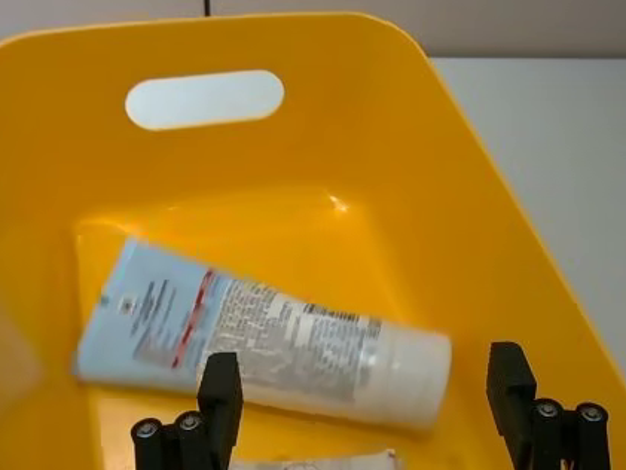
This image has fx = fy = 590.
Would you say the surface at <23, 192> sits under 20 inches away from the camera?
Yes
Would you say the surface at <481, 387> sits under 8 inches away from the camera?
No
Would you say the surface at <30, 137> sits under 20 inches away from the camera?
Yes
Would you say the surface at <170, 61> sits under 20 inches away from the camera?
Yes
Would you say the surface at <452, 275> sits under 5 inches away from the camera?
No
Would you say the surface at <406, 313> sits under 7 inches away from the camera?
No
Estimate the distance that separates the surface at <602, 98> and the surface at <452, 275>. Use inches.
12.2 inches
